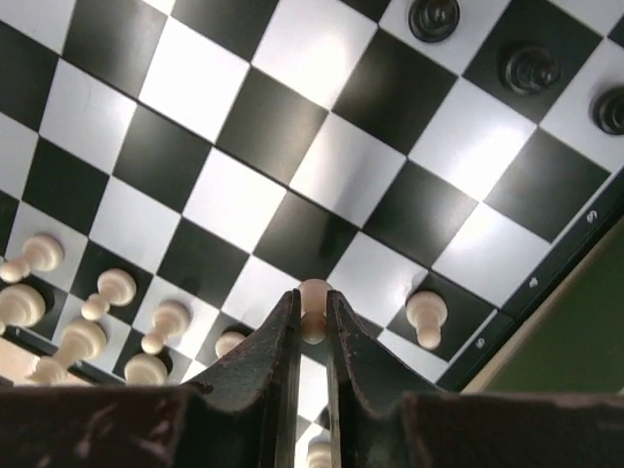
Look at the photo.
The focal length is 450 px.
How far away does point (485, 254) sit from the point where this was shot? The camera sees point (485, 254) at a depth of 0.168 metres.
How much depth separates point (360, 43) from point (234, 293)? The depth of point (234, 293) minus the depth of point (360, 43) comes out to 0.043 metres.
Compute the norm of the vector from point (378, 131) to point (305, 37). distance from point (378, 131) to point (305, 37) is roughly 0.040 metres
camera to point (539, 159) longer than camera to point (284, 374)? Yes or no? yes
What distance separates point (360, 43) from point (284, 374)? distance from point (360, 43) to point (284, 374) is roughly 0.112 metres
Compute the depth of point (378, 131) in camera coordinates. The z-distance from the camera to point (378, 131) is 0.158 metres.
